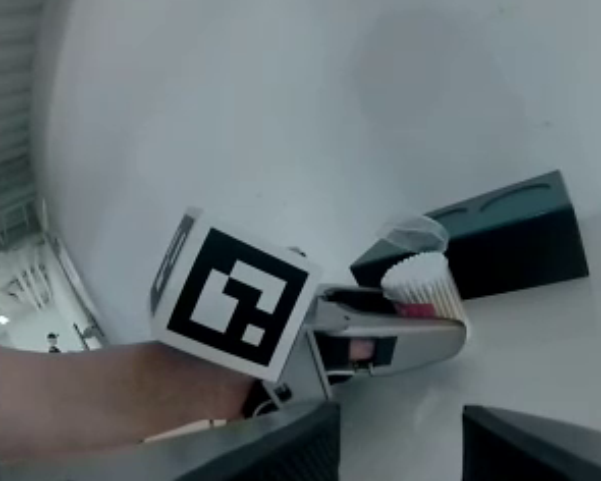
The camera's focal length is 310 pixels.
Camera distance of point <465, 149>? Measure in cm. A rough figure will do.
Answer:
Roughly 34 cm
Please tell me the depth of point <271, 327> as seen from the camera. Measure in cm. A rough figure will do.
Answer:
Roughly 15 cm
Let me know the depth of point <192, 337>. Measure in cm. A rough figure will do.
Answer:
Roughly 15 cm
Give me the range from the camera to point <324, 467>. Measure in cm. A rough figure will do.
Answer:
Roughly 9 cm
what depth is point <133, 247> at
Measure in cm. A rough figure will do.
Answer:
Roughly 124 cm
